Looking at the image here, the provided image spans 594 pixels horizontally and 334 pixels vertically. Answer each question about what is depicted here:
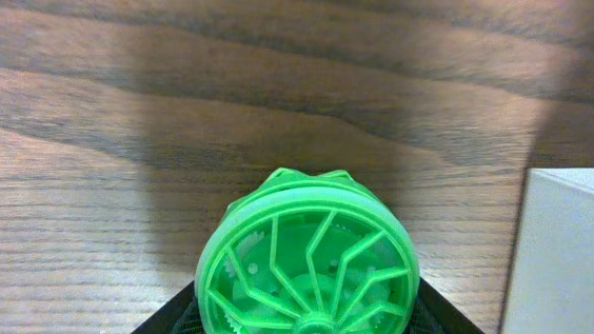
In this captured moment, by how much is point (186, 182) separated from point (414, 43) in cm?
7.3

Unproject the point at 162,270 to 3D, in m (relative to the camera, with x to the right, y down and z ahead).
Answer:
(-0.040, 0.031, 0.102)

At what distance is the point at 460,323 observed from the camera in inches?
2.62

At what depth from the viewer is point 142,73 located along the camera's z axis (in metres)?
0.090

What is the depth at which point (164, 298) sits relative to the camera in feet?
0.342

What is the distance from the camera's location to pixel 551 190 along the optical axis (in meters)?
0.096

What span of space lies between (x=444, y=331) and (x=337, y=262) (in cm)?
2.4

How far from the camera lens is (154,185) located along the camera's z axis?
9.6cm

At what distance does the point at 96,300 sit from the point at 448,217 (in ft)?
0.361

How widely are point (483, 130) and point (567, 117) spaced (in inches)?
1.00

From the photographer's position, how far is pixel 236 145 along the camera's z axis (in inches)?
3.74

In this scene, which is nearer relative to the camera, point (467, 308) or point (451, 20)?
point (451, 20)

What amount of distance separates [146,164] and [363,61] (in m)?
0.065

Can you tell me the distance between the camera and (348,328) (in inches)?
2.86

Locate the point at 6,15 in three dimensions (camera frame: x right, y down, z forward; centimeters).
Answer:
(-7.1, -3.7, 8.5)

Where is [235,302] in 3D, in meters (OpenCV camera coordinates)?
(-0.014, 0.030, 0.075)

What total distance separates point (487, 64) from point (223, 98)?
0.073 meters

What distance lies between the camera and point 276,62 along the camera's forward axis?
0.297 feet

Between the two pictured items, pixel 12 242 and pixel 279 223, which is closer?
pixel 279 223

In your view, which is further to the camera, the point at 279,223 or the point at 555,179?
the point at 555,179

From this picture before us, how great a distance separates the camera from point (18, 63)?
3.44 inches
